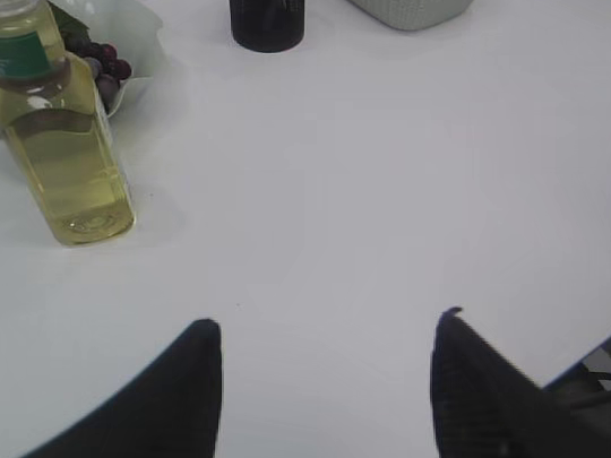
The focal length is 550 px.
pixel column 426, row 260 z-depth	42.4 centimetres.
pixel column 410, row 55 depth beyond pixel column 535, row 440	51.2 centimetres.
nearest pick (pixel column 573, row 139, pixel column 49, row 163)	Pixel column 49, row 163.
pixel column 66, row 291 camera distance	40.1 centimetres.
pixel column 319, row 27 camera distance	61.5 centimetres.
